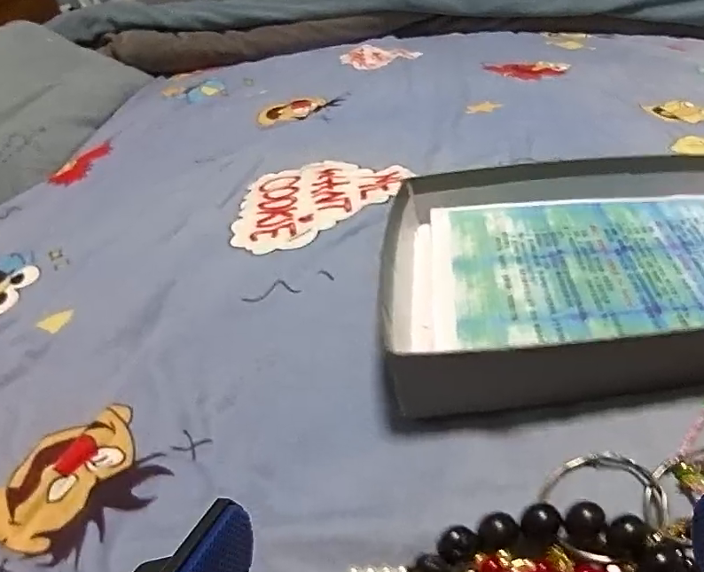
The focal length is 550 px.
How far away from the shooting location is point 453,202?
1.211 ft

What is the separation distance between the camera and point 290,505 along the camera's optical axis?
203 mm

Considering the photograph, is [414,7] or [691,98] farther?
[414,7]

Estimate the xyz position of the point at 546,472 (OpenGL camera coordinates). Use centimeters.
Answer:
(7.3, -7.1, -19.0)

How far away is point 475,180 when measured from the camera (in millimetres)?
361

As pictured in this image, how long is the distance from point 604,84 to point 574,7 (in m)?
0.523

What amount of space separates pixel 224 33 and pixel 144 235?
855mm

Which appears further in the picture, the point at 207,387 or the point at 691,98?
the point at 691,98

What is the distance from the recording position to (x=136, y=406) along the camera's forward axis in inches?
10.70

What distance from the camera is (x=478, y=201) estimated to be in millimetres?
366

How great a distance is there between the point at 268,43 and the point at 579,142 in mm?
838

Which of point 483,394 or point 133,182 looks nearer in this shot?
point 483,394

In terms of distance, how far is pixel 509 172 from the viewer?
355mm

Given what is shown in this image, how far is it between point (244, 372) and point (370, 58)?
2.547ft

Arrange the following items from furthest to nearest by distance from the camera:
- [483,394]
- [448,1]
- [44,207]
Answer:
[448,1], [44,207], [483,394]

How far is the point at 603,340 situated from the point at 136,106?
914 millimetres

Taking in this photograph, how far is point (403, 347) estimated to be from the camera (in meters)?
0.259

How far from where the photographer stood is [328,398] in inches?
9.95

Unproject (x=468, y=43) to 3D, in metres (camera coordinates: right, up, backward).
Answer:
(0.202, 0.475, -0.968)

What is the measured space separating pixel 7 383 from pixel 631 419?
0.370 m

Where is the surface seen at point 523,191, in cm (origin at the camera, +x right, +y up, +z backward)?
(11.5, 6.7, -35.9)

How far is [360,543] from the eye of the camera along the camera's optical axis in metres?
0.179

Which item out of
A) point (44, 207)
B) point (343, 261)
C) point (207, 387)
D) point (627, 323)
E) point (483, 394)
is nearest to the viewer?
point (483, 394)
